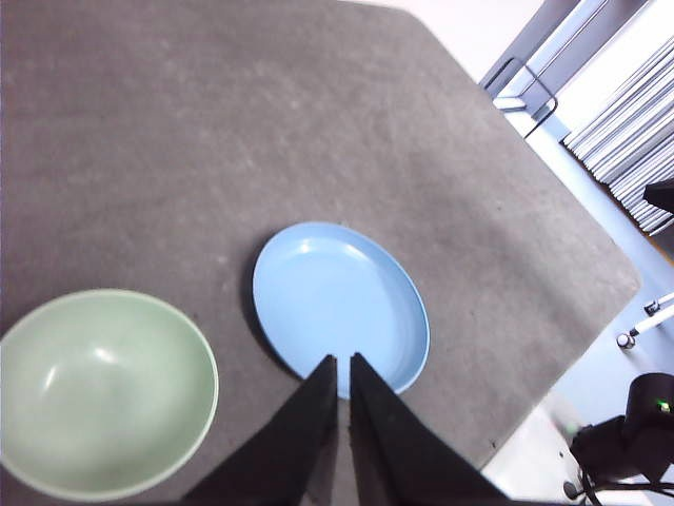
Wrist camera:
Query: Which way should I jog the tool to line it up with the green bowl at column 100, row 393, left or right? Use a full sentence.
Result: Horizontally, the green bowl at column 100, row 393 is offset from the gripper to the left.
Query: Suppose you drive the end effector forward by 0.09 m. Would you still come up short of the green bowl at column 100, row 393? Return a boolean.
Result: true
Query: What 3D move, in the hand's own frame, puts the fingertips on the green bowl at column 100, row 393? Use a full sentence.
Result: Using the gripper's own axes, the move from the fingertips to the green bowl at column 100, row 393 is 0.180 m to the left, 0.148 m down and 0.189 m forward.
